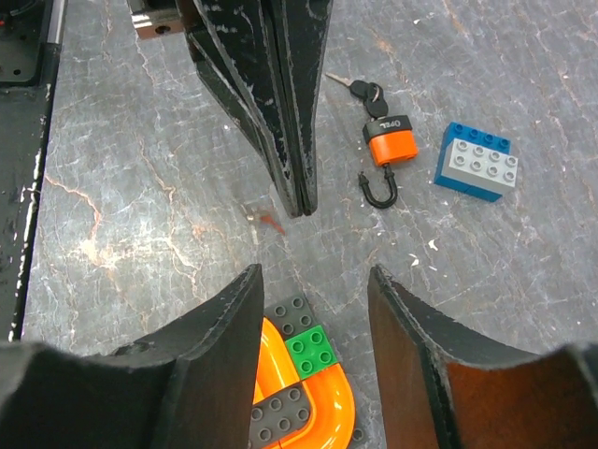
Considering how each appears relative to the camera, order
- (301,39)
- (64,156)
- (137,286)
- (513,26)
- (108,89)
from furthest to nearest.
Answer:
(513,26) > (108,89) > (64,156) > (137,286) > (301,39)

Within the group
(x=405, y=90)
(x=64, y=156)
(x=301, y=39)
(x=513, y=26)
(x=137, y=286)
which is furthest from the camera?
(x=513, y=26)

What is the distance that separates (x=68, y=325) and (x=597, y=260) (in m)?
0.485

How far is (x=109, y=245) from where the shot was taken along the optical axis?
353 mm

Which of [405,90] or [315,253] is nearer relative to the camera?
[315,253]

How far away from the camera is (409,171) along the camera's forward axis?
0.397m

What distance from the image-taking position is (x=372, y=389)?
33.2cm

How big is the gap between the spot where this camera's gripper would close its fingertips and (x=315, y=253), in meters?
0.215

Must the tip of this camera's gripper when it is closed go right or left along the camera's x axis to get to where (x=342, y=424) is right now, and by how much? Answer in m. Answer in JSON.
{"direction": "right", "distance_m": 0.026}

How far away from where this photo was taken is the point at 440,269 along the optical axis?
0.368 meters

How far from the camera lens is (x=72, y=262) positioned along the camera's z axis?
0.346 m

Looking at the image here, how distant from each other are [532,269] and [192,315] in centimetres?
37.3

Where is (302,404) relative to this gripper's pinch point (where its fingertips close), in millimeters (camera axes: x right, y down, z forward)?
(-4, 123, 164)

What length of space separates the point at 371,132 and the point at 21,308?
0.334 m

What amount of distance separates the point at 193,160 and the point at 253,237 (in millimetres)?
93

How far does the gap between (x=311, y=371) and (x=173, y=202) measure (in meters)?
0.190

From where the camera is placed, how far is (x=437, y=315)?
0.096m

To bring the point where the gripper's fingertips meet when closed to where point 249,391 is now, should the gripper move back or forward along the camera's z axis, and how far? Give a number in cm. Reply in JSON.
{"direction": "back", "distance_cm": 4.4}

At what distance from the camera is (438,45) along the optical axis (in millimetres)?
450

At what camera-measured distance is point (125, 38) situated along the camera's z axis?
1.376 ft

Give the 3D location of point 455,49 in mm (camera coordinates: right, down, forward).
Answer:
(179, -200, 451)

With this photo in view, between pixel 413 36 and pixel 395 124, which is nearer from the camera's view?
pixel 395 124

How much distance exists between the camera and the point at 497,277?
0.369 metres

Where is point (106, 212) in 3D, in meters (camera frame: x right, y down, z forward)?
(-0.168, -0.010, 0.362)

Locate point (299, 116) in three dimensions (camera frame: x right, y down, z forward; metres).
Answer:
(0.000, -0.038, 0.141)

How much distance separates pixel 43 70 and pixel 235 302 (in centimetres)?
40.9

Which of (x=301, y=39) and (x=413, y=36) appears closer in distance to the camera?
(x=301, y=39)
